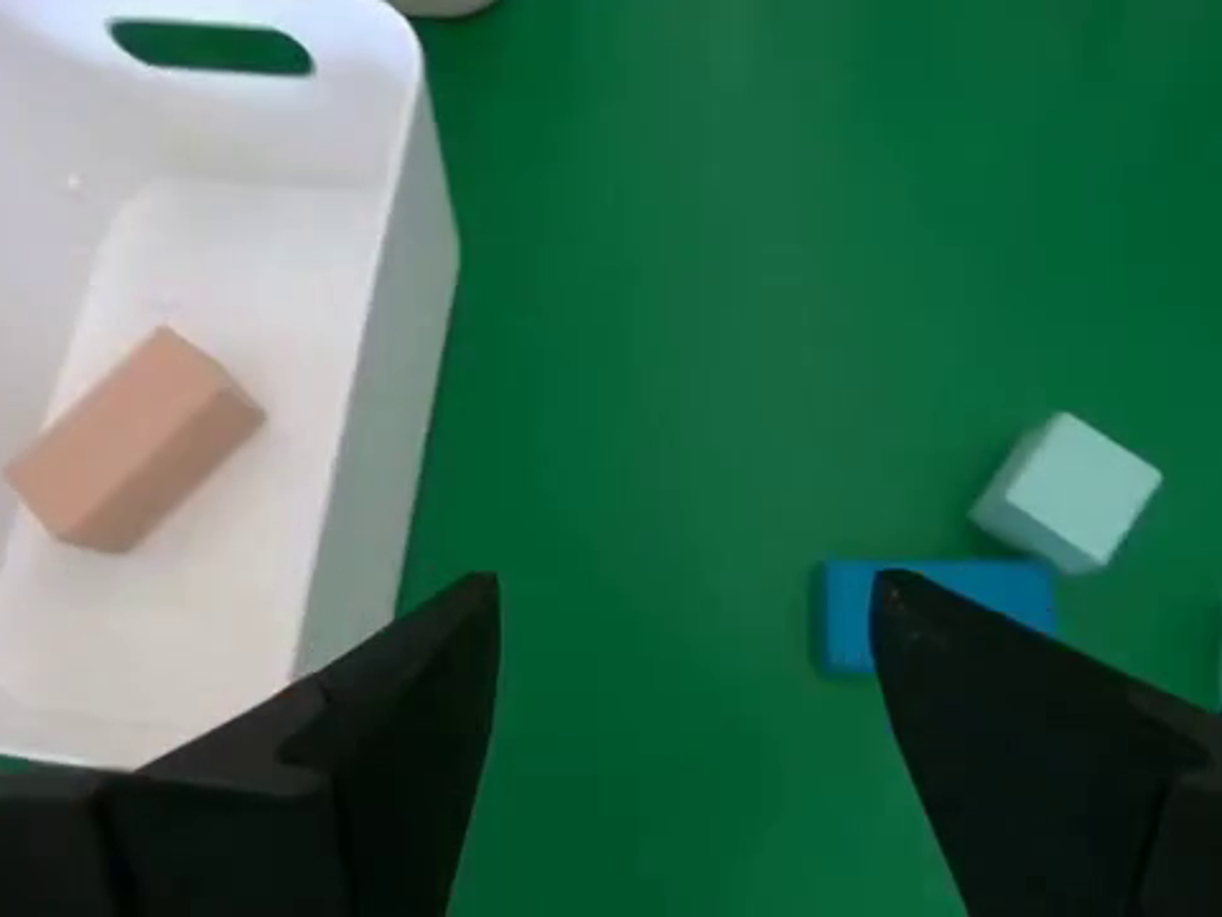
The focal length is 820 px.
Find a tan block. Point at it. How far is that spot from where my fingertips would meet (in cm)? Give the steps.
Where the fingertips would meet: pixel (681, 602), depth ~ 10.9 cm
Tan block: pixel (131, 441), depth ~ 22.3 cm
Forward = object depth - fingertip depth = 22.3 - 10.9 = 11.4 cm
Right of the fingertips ~ -14.0 cm
Down from the fingertips ~ -2.4 cm
Straight-line distance = sqrt(forward**2 + right**2 + down**2) = sqrt(11.4**2 + (-14.0)**2 + (-2.4)**2) = 18.2 cm
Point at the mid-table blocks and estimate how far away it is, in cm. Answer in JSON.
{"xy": [849, 617], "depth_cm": 21.8}
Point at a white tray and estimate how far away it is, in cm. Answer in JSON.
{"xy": [169, 154], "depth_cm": 26.6}
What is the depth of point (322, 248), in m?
0.270
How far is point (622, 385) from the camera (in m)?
0.257
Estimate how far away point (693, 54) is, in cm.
28.7
